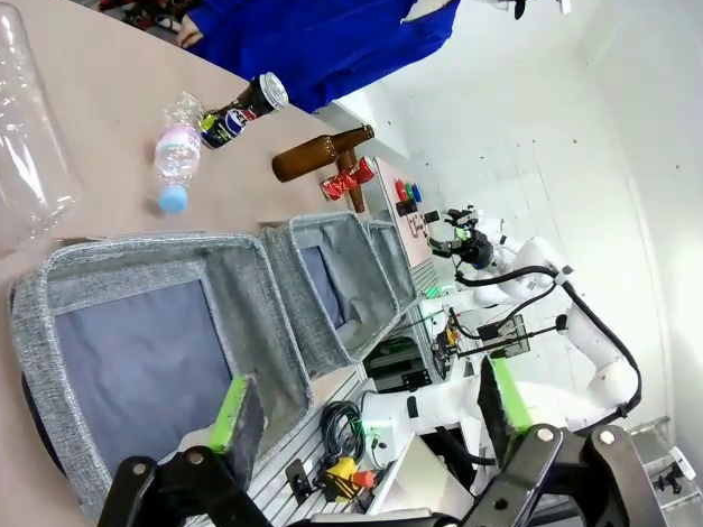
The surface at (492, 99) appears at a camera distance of 317.8cm.
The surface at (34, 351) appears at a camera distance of 20.6cm.
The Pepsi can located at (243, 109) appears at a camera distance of 51.2cm.
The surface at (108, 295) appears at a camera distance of 32.5cm.
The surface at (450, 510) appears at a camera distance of 106.2cm.
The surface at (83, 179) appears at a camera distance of 33.3cm.
